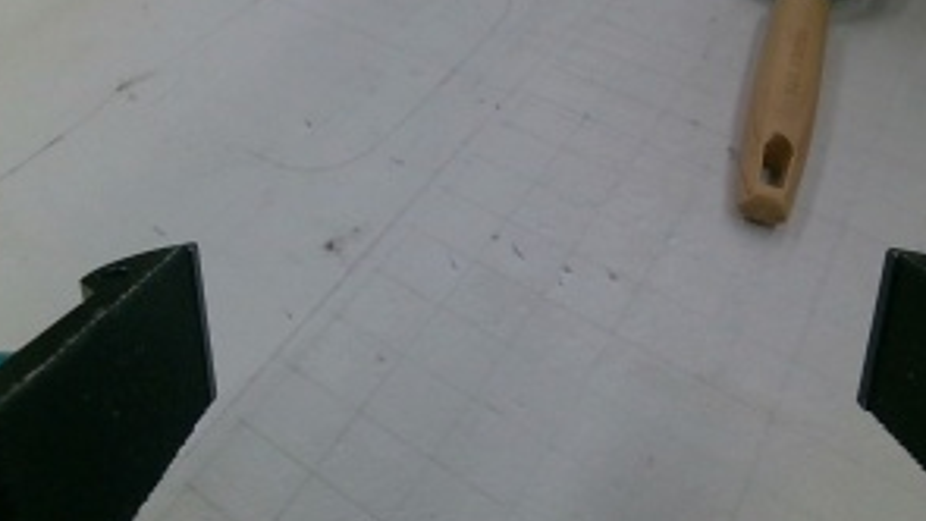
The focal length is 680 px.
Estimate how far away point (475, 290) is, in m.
0.21
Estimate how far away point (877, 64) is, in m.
0.28
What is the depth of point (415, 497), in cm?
17.1
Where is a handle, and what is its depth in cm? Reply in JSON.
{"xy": [783, 102], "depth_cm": 24.0}
